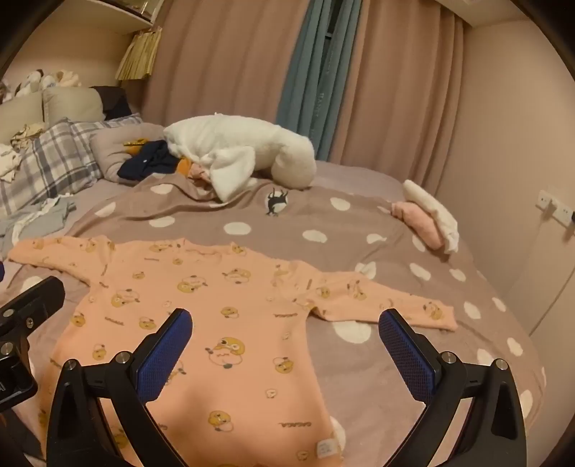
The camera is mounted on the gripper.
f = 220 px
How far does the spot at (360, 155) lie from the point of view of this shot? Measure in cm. 127.8 centimeters.
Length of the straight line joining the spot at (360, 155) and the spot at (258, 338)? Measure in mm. 1333 millimeters.
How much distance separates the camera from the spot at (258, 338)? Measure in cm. 26.1 centimeters.
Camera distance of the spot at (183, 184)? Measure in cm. 57.5 centimeters.
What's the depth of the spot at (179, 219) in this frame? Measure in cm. 49.8 centimeters.
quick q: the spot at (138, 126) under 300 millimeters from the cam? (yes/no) No.
